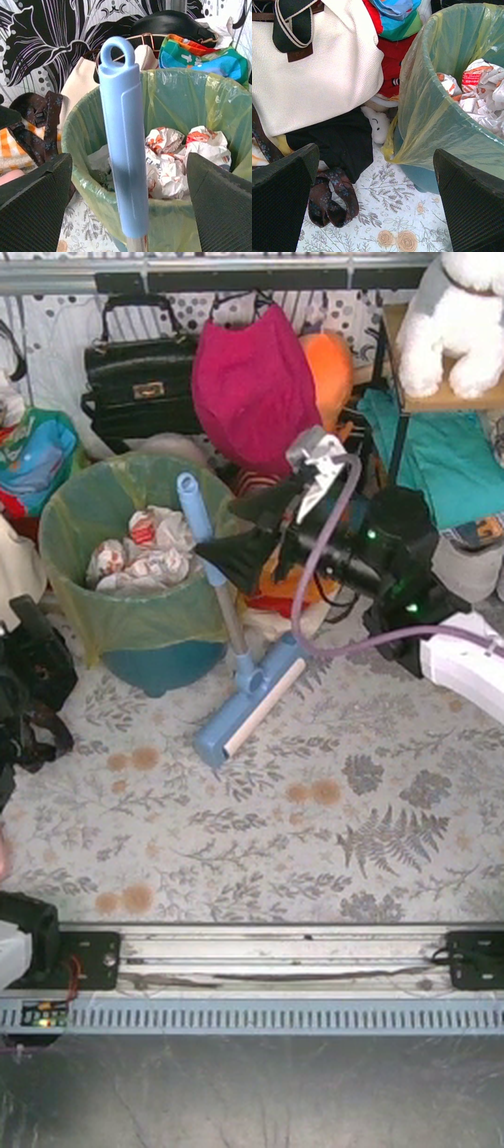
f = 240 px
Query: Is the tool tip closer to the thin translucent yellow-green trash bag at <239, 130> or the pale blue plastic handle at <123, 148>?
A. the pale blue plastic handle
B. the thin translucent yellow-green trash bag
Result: A
